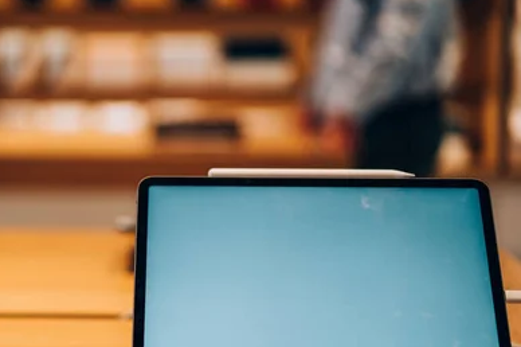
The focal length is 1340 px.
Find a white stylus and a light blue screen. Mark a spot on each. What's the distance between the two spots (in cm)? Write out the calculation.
White stylus: at (305, 174), depth: about 105.3 cm
Light blue screen: at (320, 301), depth: about 103.2 cm
Gap in the image plane: about 9.9 cm
Depth gap = 105.3 - 103.2 = 2.1 cm
Straight-line distance = sqrt(gap in the image plane^2 + depth gap^2) = sqrt(9.9^2 + 2.1^2) = 10.1 cm
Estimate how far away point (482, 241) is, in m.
1.037
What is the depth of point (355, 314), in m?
1.028
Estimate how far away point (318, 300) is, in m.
1.032
